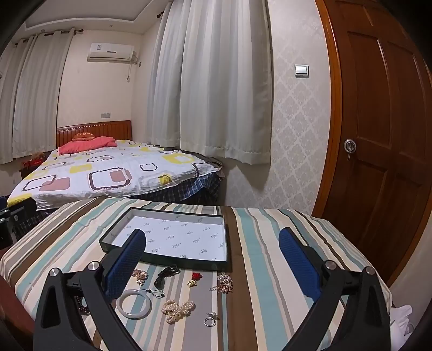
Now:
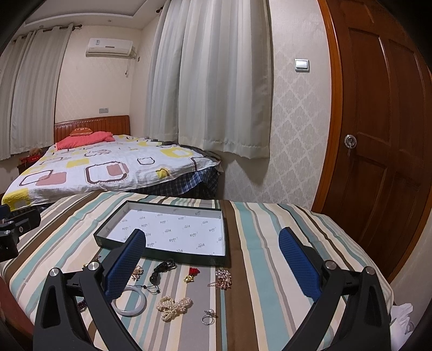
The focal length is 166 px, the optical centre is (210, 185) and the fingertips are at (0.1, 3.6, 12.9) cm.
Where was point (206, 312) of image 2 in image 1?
[209, 315]
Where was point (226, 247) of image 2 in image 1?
[227, 253]
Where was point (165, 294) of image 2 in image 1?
[169, 298]
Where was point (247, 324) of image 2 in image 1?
[248, 326]
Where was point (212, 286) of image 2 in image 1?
[214, 290]
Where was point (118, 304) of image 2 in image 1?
[124, 307]
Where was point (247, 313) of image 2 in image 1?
[247, 316]
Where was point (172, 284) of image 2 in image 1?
[176, 288]
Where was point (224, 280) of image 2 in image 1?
[226, 285]
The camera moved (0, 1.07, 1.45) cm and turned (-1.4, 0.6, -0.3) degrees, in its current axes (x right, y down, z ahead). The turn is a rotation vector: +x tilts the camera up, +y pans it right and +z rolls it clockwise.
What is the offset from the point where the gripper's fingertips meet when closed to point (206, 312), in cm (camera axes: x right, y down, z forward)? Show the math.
In image 1: (209, 315)
Lens distortion: too large to triangulate
Estimated depth ≈ 22.6 cm
Right of the camera ≈ -0.7 cm
Down from the camera ≈ 22.3 cm
Offset = (right, down, depth) − fingertips = (-0.7, 22.3, 22.6) − (0.1, 3.6, 12.9) = (-0.8, 18.7, 9.7) cm
If I closed now, would that point be between the fingertips? no
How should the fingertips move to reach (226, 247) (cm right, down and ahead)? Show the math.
In image 1: (227, 253)
Lens distortion: small
With the camera's turn undone = (227, 253) rotated by (1.4, -0.6, 0.3) degrees = (225, 248)
Shift in x = 225 − 226 = -1 px, too small to triangulate
Estimated depth ≈ 35.5 cm
Right of the camera ≈ 3.4 cm
Down from the camera ≈ 14.2 cm
Offset = (right, down, depth) − fingertips = (3.4, 14.2, 35.5) − (0.1, 3.6, 12.9) = (3.3, 10.6, 22.6) cm
If I closed now, would that point be between the fingertips? no
